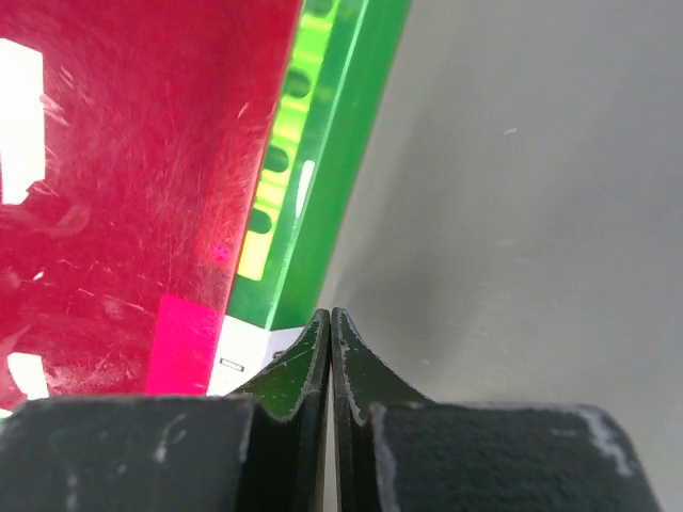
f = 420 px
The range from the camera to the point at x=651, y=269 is 133 millimeters.
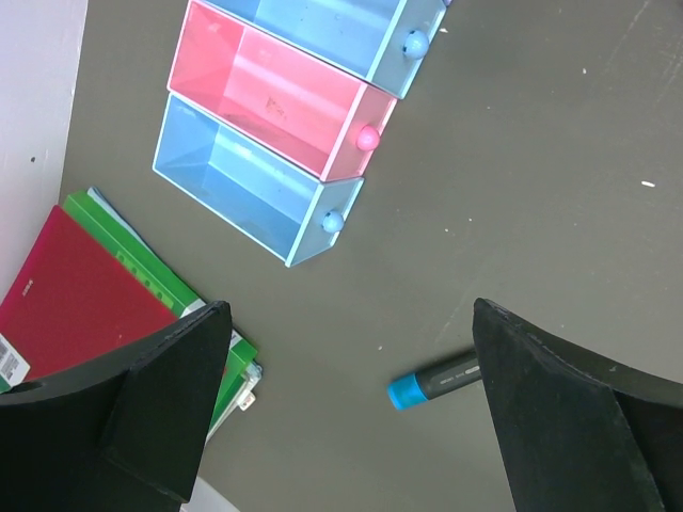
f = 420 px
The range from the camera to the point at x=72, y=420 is 67 millimeters.
